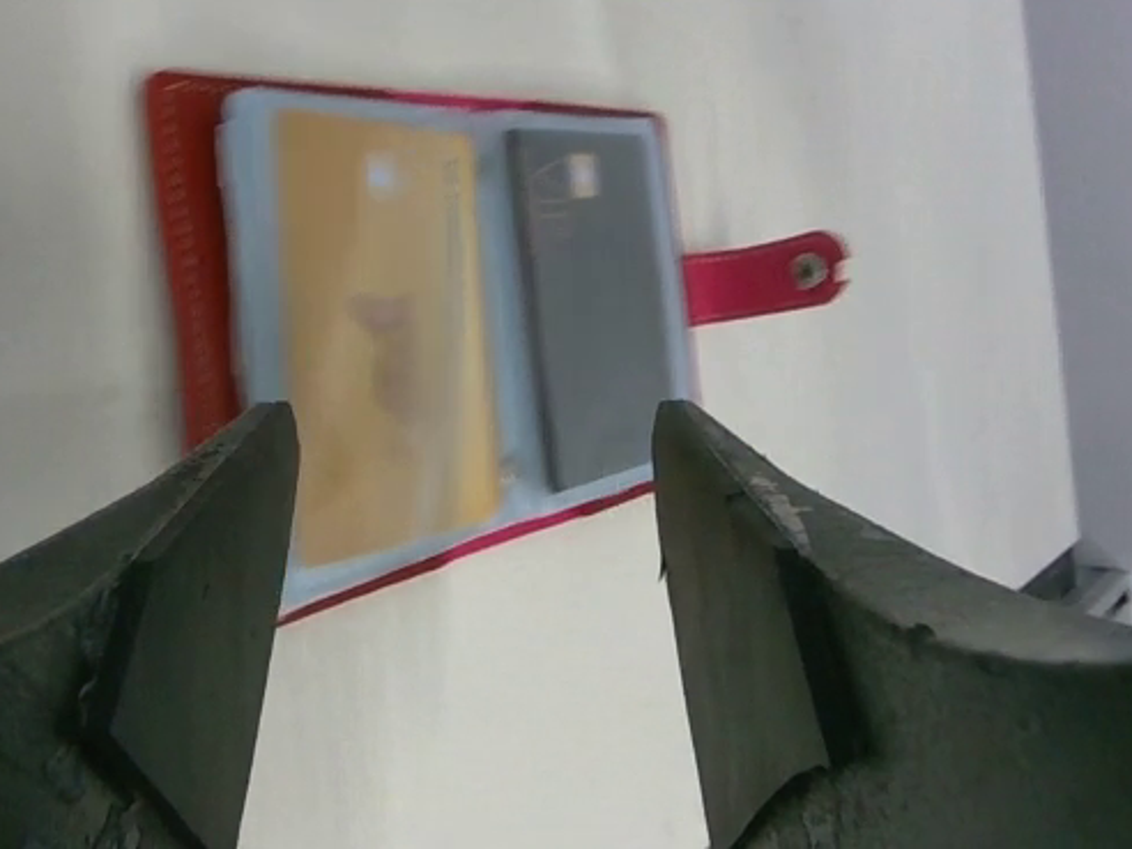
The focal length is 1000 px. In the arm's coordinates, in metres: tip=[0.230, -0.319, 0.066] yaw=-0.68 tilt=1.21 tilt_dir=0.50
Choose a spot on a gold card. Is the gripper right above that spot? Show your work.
Gold card: pixel (373, 180)
Going straight down, the gripper lands at: (262, 433)
Gap right in the picture ≈ 0.017 m
Gap up in the picture ≈ 0.051 m
Picture right, in the arm's axes = (cos(yaw), sin(yaw)) = (cos(-0.68), sin(-0.68)) = (0.778, -0.629)
Picture up, in the arm's axes = (-sin(yaw), cos(yaw)) = (0.629, 0.778)
Move = gap right * picture right + gap up * picture up = 0.017 * (0.778, -0.629) + 0.051 * (0.629, 0.778) = (0.045, 0.029) m
Goal = tip + move = (0.230, -0.319) + (0.045, 0.029) = (0.275, -0.290) m
Distance to move = sqrt(0.045^2 + 0.029^2) = 0.054 m
Lined up (within 0.02 m)? 0.054 >= 0.02, so no
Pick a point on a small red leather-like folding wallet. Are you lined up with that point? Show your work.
Small red leather-like folding wallet: pixel (297, 164)
Going straight down, the gripper lands at: (262, 433)
Gap right in the picture ≈ -0.002 m
Gap up in the picture ≈ 0.050 m
Picture right, in the arm's axes = (cos(yaw), sin(yaw)) = (cos(-0.68), sin(-0.68)) = (0.778, -0.629)
Picture up, in the arm's axes = (-sin(yaw), cos(yaw)) = (0.629, 0.778)
Move = gap right * picture right + gap up * picture up = -0.002 * (0.778, -0.629) + 0.050 * (0.629, 0.778) = (0.030, 0.040) m
Goal = tip + move = (0.230, -0.319) + (0.030, 0.040) = (0.260, -0.279) m
Distance to move = sqrt(0.030^2 + 0.040^2) = 0.050 m
Lined up (within 0.02 m)? 0.050 >= 0.02, so no
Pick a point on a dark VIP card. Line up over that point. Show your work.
Dark VIP card: pixel (590, 210)
Going straight down, the gripper lands at: (262, 433)
Gap right in the picture ≈ 0.084 m
Gap up in the picture ≈ 0.057 m
Picture right, in the arm's axes = (cos(yaw), sin(yaw)) = (cos(-0.68), sin(-0.68)) = (0.778, -0.629)
Picture up, in the arm's axes = (-sin(yaw), cos(yaw)) = (0.629, 0.778)
Move = gap right * picture right + gap up * picture up = 0.084 * (0.778, -0.629) + 0.057 * (0.629, 0.778) = (0.101, -0.008) m
Goal = tip + move = (0.230, -0.319) + (0.101, -0.008) = (0.331, -0.327) m
Distance to move = sqrt(0.101^2 + (-0.008)^2) = 0.101 m
Already lined up (within 0.02 m)? 0.101 >= 0.02, so no
